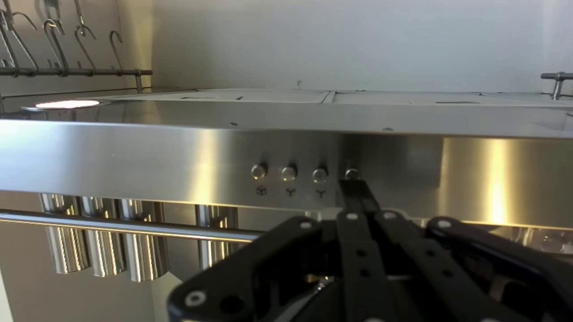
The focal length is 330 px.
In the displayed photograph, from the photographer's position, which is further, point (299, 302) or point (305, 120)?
point (305, 120)

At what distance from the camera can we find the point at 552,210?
6.96 inches

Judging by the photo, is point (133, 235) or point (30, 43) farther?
point (30, 43)

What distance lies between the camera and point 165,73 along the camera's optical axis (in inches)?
27.31

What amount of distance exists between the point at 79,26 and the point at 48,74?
10.0 cm

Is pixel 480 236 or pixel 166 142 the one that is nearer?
pixel 480 236

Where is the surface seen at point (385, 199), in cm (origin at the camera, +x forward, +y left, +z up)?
(18.9, -5.6, -2.1)

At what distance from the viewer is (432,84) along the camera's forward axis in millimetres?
619

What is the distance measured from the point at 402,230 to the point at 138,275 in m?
0.223

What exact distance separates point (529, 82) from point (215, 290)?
697 millimetres

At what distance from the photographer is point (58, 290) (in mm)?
508

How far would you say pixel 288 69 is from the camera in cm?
65.7

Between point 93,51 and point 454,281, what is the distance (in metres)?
0.590

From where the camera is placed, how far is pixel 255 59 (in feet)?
2.174

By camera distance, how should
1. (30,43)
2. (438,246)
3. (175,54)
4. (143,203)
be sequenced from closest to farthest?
(438,246), (143,203), (30,43), (175,54)

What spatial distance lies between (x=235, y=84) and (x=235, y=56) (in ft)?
0.183

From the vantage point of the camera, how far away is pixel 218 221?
0.230 m

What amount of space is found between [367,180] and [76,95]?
0.458m

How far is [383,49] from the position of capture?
0.621 m

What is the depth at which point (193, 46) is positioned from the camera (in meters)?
0.675

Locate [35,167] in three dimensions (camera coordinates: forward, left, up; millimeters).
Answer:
(217, 167, -3)

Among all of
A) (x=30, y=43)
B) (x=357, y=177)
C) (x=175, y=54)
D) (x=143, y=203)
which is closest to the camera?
(x=357, y=177)

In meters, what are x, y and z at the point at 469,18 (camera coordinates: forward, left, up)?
(0.586, -0.323, 0.257)
